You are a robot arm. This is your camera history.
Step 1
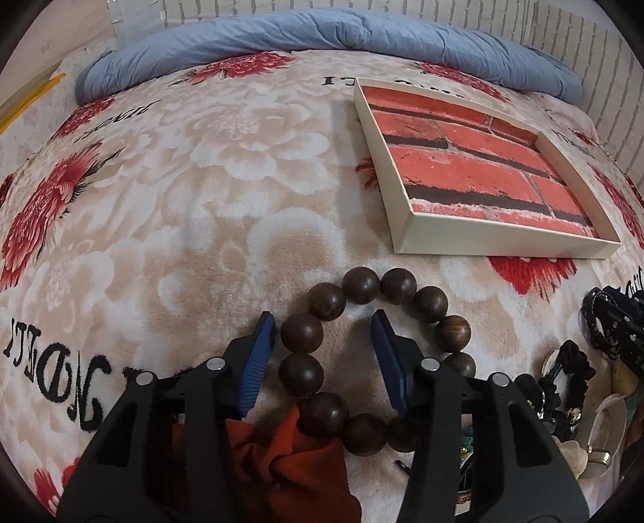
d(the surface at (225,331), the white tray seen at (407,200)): 11.0 cm
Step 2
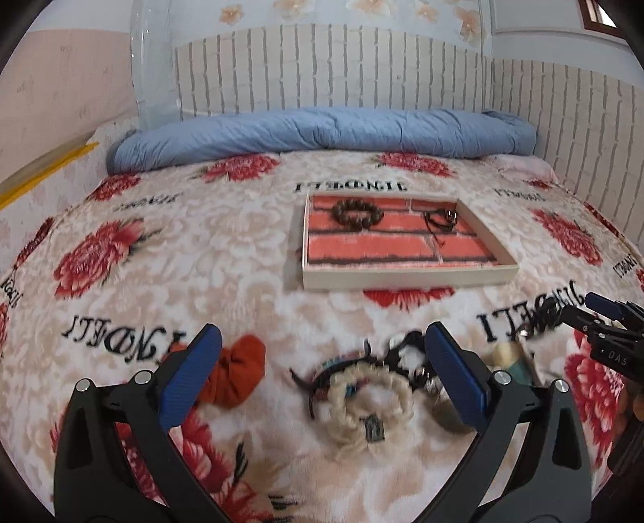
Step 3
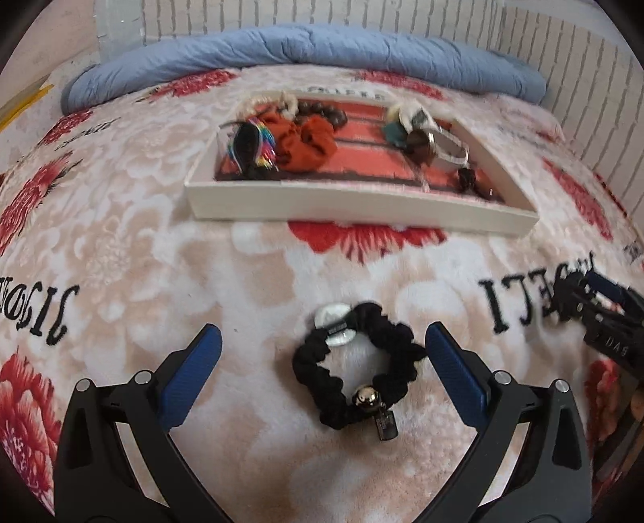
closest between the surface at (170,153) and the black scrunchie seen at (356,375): the black scrunchie seen at (356,375)
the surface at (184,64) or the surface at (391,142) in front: the surface at (391,142)
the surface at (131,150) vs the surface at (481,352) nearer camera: the surface at (481,352)
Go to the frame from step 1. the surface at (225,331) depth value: 11.3 cm
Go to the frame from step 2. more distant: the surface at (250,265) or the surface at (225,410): the surface at (250,265)
